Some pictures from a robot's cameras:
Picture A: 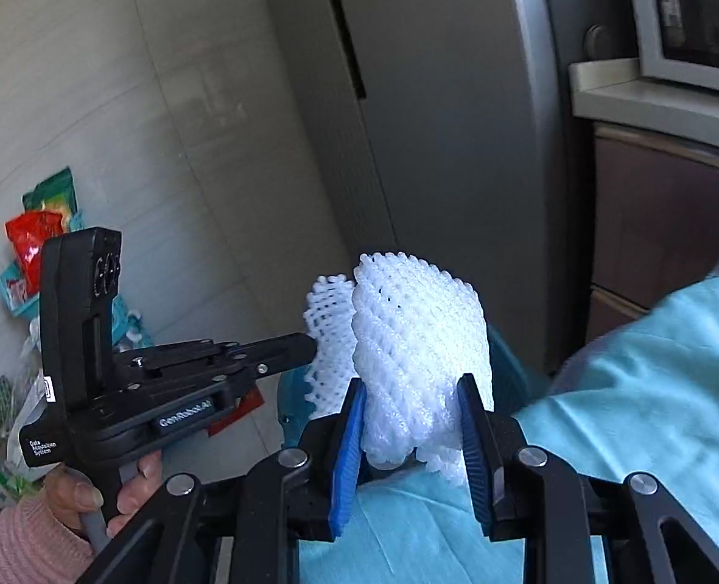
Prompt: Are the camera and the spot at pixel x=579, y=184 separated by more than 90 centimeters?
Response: No.

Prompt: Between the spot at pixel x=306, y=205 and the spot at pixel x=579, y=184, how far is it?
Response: 99.3 centimeters.

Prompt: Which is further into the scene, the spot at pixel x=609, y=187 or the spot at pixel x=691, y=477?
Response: The spot at pixel x=609, y=187.

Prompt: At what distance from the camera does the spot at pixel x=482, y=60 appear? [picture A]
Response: 47.6 centimeters.

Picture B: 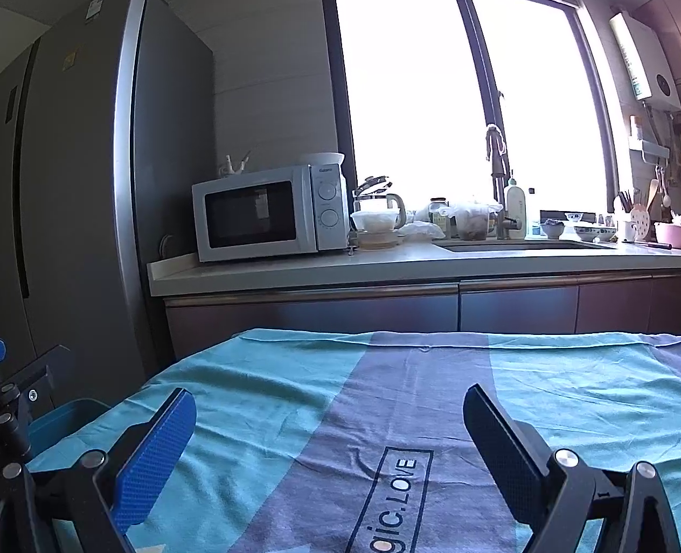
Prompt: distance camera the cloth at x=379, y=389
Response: 34.3 centimeters.

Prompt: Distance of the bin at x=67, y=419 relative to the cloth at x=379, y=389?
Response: 50.6 centimeters.

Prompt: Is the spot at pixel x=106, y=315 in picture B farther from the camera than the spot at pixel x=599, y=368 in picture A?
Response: Yes.

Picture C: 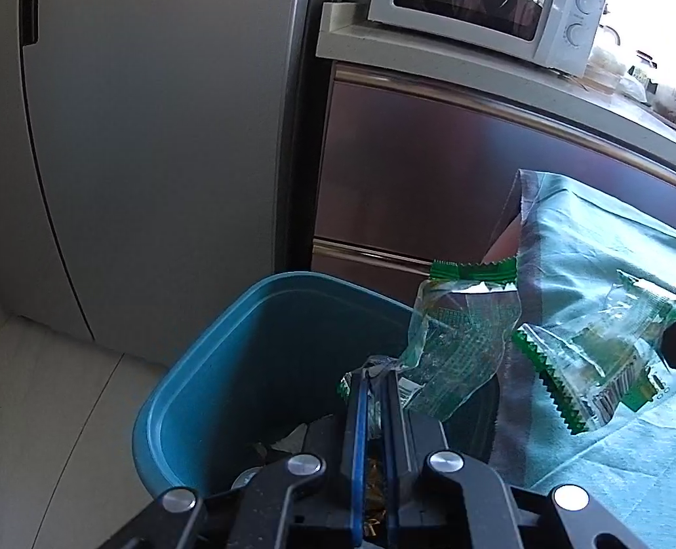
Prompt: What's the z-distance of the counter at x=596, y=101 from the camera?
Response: 52.4 centimeters.

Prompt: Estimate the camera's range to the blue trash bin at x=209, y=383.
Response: 25.9 centimeters.

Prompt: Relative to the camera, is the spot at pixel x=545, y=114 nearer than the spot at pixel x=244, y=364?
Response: No.

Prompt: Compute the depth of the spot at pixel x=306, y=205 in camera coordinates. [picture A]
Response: 135.1 centimeters.

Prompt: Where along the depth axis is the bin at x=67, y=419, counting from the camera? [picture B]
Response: 36.7 centimeters.

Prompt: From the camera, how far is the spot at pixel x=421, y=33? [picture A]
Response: 54.3 centimeters.

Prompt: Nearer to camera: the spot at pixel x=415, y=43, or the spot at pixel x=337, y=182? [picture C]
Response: The spot at pixel x=415, y=43.

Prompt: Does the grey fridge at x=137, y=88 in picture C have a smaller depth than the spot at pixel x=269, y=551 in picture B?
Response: No.

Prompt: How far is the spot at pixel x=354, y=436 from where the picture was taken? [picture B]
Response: 26.2 centimeters.

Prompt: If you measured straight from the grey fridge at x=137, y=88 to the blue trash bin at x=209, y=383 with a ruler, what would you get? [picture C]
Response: 48.0 centimeters.

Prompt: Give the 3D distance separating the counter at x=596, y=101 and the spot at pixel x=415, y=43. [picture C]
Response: 31.7 centimeters.

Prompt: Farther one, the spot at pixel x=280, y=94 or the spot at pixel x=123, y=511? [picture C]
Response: The spot at pixel x=123, y=511.

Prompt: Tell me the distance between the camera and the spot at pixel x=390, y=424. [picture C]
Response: 9.4 centimeters.

